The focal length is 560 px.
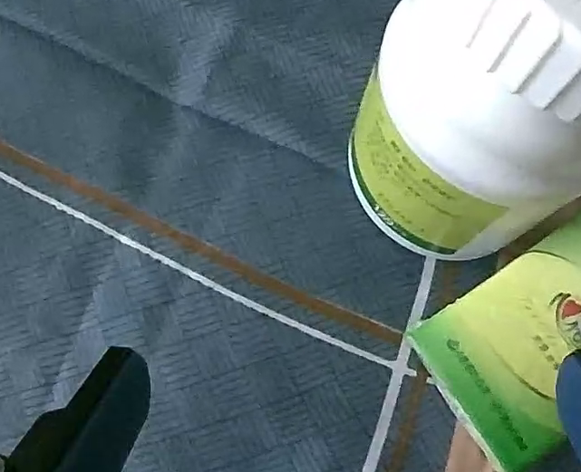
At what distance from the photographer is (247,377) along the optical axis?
141 mm

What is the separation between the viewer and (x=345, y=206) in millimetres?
157

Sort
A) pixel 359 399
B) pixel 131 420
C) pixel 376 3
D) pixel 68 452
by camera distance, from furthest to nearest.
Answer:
pixel 376 3 > pixel 359 399 > pixel 131 420 > pixel 68 452

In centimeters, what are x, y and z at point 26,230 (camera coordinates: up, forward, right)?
(0.1, 14.6, -7.5)

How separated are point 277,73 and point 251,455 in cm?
11.0

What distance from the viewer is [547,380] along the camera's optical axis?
0.120m

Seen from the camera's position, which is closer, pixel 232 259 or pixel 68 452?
pixel 68 452

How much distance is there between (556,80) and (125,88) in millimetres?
128

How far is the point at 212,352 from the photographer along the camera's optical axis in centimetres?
14.2

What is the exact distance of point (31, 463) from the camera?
76mm

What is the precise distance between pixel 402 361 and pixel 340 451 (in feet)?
0.096

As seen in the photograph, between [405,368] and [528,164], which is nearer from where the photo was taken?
[528,164]

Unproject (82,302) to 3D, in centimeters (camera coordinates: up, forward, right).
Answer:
(-1.8, 14.3, -5.6)

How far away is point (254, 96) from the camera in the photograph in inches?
6.43

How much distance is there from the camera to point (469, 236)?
0.415ft

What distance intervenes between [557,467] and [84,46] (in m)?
0.192

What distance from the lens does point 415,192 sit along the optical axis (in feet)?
0.389

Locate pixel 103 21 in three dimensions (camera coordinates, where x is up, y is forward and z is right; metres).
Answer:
(0.068, 0.165, -0.062)

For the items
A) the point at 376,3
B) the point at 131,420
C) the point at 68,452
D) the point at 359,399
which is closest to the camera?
the point at 68,452

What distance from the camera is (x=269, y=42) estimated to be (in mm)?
168

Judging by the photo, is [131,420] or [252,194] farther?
[252,194]

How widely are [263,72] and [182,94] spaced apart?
1.01 inches
